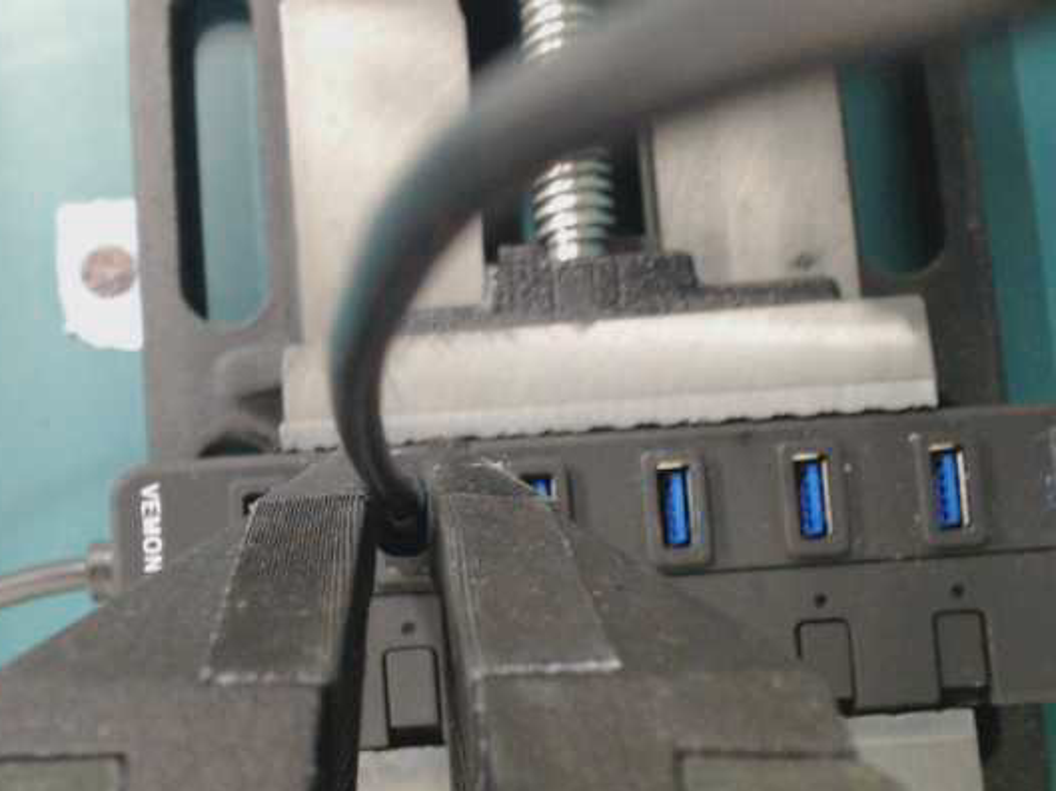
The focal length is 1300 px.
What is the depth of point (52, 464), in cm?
25.5
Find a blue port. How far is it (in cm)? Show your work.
Position in the image: (671, 478)
Edge pixels: (671, 465), (679, 549)
Apparent span = √((679 − 671)² + (549 − 465)²) = 84 px
Actual span ≈ 1.3 cm
Distance = focal length × actual span / apparent span = 1300 × 1.3 / 84 = 20.1 cm
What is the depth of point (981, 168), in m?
0.257
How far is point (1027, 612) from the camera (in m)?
0.194
